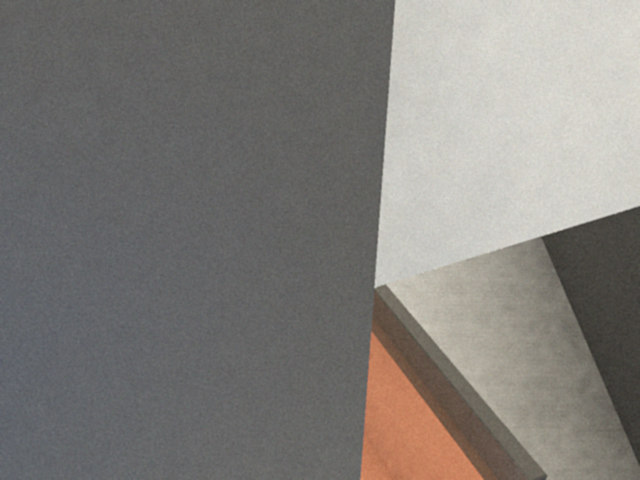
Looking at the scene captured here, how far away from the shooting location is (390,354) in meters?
0.509

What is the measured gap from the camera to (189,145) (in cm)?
15.7

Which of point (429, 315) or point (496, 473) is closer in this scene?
point (496, 473)

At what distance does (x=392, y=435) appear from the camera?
54.2 cm

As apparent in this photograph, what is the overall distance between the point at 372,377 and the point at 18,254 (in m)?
0.423

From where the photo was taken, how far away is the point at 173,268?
0.174 metres

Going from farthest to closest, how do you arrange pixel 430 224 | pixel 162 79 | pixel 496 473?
1. pixel 496 473
2. pixel 430 224
3. pixel 162 79

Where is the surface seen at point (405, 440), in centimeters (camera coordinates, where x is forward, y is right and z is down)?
(52.1, 6.3, 14.9)

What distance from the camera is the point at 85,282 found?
16.5cm

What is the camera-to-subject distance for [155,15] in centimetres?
13.8

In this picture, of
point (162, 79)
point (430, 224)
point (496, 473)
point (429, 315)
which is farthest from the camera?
point (429, 315)

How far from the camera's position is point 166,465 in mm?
214

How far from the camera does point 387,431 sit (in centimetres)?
54.9

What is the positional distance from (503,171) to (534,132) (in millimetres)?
17

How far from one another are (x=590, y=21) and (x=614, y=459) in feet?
1.577

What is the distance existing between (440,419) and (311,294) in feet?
0.959

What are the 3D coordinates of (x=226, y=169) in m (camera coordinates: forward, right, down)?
(0.165, -0.022, -0.017)

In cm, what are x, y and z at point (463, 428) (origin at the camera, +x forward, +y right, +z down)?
(45.0, 9.2, 12.1)

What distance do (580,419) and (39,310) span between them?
572mm

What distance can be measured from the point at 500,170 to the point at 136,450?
0.149m

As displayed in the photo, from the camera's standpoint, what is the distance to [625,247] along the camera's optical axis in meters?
0.621

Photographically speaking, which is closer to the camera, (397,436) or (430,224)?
(430,224)

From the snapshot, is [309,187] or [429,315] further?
[429,315]
